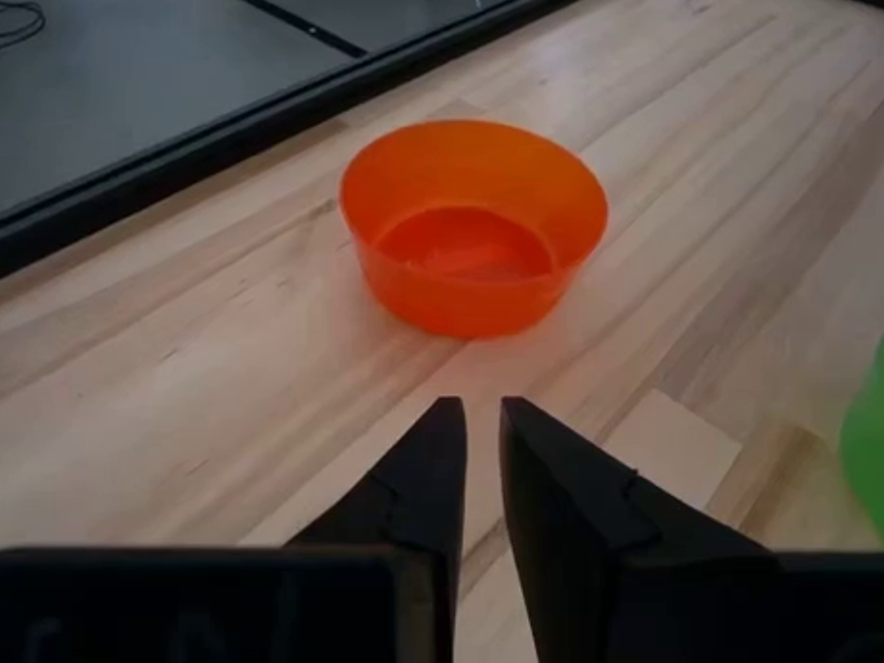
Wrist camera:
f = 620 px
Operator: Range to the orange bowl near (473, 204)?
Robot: Approx. 13.2 in
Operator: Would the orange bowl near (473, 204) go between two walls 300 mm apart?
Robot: Yes
